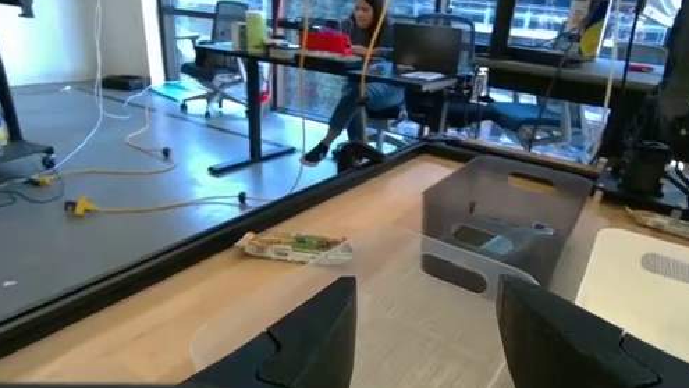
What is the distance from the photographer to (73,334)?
343mm

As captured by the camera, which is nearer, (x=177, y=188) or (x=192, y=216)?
(x=192, y=216)

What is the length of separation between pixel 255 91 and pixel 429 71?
4.102ft

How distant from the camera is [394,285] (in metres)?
0.429

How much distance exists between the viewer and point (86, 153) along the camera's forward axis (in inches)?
123.23

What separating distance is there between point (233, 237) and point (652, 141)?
0.599 meters

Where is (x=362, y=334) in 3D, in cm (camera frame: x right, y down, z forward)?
(1.5, 11.4, 36.0)

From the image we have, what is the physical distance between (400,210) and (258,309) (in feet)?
0.884

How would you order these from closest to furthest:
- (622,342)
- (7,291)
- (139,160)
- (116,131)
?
(622,342), (7,291), (139,160), (116,131)

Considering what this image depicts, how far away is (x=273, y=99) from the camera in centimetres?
412.7

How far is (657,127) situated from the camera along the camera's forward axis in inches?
23.93

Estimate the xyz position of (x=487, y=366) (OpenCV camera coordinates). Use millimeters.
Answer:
(110, 132, 331)

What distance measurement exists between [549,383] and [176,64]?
4.969 meters

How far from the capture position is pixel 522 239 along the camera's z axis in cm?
49.1

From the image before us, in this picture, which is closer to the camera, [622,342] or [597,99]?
[622,342]

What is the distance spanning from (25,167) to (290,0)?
2238 mm

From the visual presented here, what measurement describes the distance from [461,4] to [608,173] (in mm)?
2971

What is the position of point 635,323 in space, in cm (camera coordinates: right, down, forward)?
(26.4, 11.7, 38.3)

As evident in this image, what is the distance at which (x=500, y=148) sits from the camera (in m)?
0.850

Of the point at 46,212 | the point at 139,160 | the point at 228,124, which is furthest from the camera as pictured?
the point at 228,124

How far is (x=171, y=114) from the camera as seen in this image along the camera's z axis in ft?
13.649

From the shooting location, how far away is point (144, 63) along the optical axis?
451.7 centimetres

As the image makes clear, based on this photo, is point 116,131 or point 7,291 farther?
point 116,131
